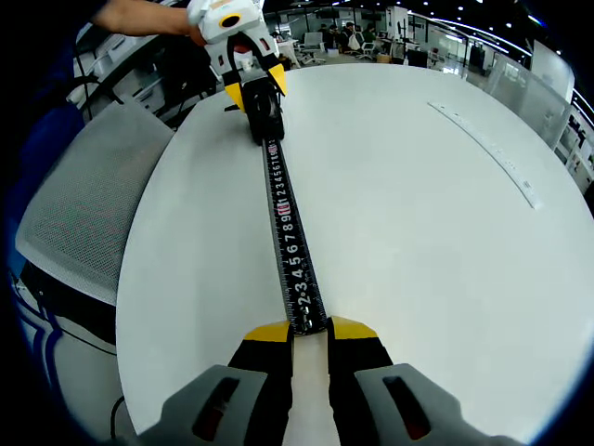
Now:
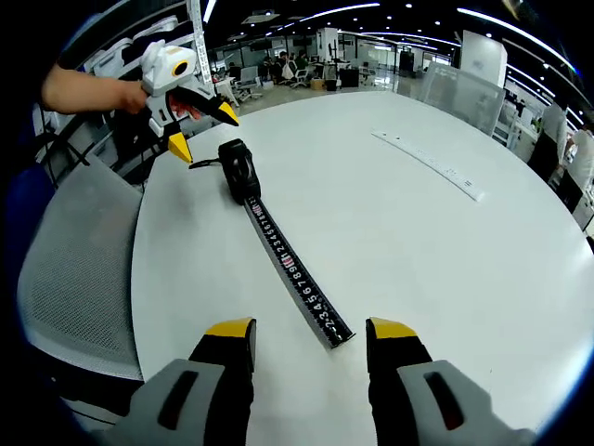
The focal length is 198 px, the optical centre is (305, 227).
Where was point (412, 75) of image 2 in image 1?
[481, 73]
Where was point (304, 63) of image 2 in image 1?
[372, 37]
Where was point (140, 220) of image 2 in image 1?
[165, 155]
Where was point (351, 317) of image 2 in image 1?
[340, 301]
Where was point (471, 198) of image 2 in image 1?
[528, 202]
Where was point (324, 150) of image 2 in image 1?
[370, 105]
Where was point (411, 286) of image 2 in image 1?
[434, 286]
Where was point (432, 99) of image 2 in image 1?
[499, 98]
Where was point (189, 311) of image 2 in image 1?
[172, 245]
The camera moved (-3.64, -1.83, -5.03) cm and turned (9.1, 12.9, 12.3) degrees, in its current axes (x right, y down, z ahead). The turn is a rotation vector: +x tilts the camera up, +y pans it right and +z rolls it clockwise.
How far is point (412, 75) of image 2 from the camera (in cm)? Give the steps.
Same point in image 1: (481, 73)
Lens distortion: too large to triangulate
Estimated depth ≈ 382.6 cm
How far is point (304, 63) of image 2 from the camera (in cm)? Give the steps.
Same point in image 1: (372, 37)
Lens distortion: too large to triangulate
Estimated depth ≈ 371.6 cm
